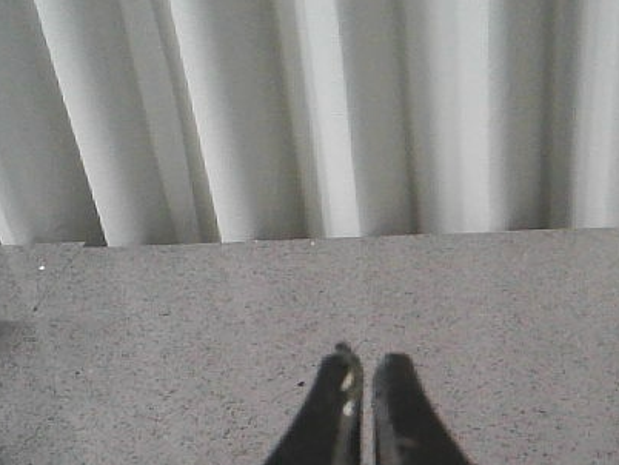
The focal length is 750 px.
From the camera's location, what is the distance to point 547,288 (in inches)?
25.07

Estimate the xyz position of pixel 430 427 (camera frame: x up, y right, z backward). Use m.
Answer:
(-0.023, 0.014, -0.090)

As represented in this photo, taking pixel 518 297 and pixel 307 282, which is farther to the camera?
pixel 307 282

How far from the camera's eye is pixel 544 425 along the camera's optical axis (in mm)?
508

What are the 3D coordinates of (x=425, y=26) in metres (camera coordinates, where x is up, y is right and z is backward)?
(0.182, 0.103, -0.655)

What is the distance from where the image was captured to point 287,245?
758 millimetres

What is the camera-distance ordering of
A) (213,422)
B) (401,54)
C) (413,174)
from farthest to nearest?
(413,174) > (401,54) > (213,422)

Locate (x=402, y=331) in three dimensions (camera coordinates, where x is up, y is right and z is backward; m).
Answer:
(-0.081, 0.076, -0.616)

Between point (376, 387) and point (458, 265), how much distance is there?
60.1cm

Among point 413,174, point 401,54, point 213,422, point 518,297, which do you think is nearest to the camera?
point 213,422

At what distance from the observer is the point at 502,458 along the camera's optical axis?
1.610ft

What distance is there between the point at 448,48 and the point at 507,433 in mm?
334

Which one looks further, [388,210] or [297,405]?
[388,210]

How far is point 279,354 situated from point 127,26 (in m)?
0.341

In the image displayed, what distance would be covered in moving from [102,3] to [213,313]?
11.78 inches

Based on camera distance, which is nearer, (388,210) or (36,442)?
(36,442)

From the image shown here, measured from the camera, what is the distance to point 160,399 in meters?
0.589

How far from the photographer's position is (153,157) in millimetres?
782

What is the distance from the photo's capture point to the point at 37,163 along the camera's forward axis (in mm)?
794

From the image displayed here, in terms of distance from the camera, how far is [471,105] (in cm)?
67.4

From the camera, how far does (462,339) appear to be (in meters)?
0.597

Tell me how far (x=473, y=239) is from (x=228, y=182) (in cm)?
24.8
